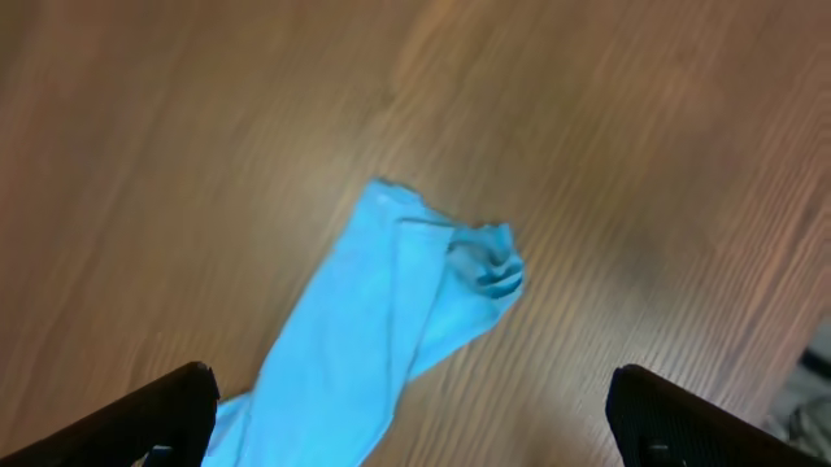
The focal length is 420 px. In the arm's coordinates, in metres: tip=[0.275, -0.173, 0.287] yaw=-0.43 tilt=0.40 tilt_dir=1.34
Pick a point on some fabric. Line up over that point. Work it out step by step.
Fabric: pixel (413, 286)
Where the gripper would land: (439, 261)
Error right in the image ≈ -0.023 m
Error up in the image ≈ -0.022 m
Image right, in the arm's axes = (cos(yaw), sin(yaw)) = (cos(-0.43), sin(-0.43)) = (0.909, -0.417)
Image up, in the arm's axes = (-sin(yaw), cos(yaw)) = (0.417, 0.909)
Move = error right · image right + error up · image up = -0.023 · (0.909, -0.417) + (-0.022) · (0.417, 0.909) = (-0.030, -0.010) m
Goal = tip + move = (0.275, -0.173) + (-0.030, -0.010) = (0.245, -0.183) m
Distance to move = √((-0.030)² + (-0.010)²) = 0.032 m
Lined up to begin with (within 0.02 m)? 0.032 ≥ 0.02, so no
